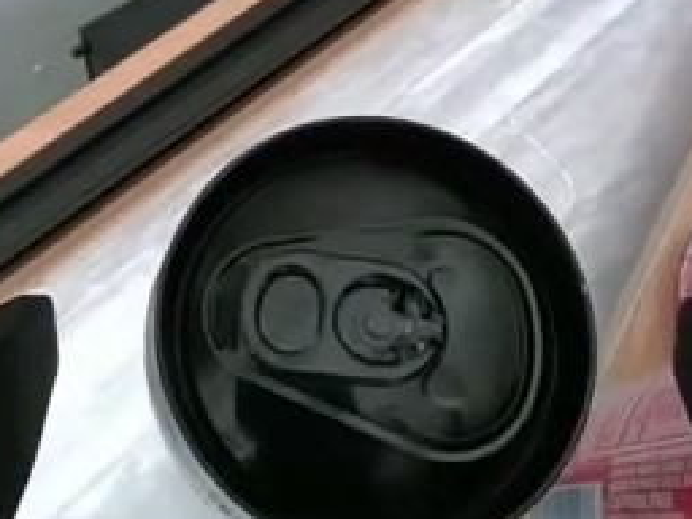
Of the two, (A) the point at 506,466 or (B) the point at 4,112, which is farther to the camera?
(B) the point at 4,112

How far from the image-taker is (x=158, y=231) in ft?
0.865

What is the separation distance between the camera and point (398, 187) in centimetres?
11.2

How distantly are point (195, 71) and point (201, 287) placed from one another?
17.3 centimetres

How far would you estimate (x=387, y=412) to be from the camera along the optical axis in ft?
0.343

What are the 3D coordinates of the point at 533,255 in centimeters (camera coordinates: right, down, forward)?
(2.3, -0.1, 11.3)

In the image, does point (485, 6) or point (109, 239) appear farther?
point (485, 6)

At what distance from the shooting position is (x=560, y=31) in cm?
30.8

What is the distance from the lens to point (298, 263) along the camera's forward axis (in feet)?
0.349

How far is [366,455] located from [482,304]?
0.023 m

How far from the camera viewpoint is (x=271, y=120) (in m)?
0.279

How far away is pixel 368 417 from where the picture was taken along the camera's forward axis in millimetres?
104

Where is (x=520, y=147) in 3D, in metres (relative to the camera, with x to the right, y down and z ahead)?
(0.057, -0.038, 0.292)

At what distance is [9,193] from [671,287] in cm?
18.4

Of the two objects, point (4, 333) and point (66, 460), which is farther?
point (66, 460)

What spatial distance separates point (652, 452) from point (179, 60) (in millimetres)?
174

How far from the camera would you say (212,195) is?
107 millimetres

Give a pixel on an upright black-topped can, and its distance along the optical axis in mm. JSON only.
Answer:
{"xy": [374, 333], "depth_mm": 106}
